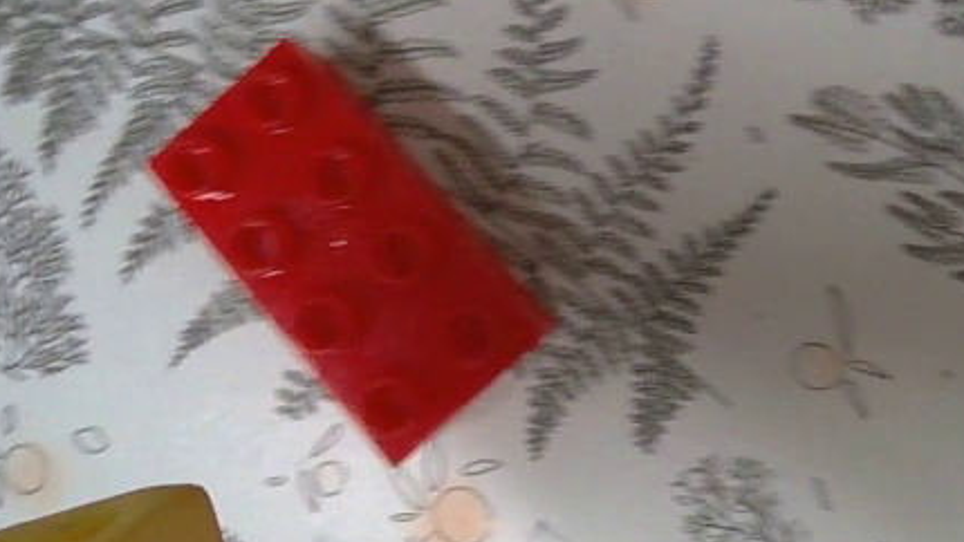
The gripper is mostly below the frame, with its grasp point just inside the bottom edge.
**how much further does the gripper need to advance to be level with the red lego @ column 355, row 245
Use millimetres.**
about 49 mm

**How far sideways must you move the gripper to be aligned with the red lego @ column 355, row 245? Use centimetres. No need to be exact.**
4 cm left

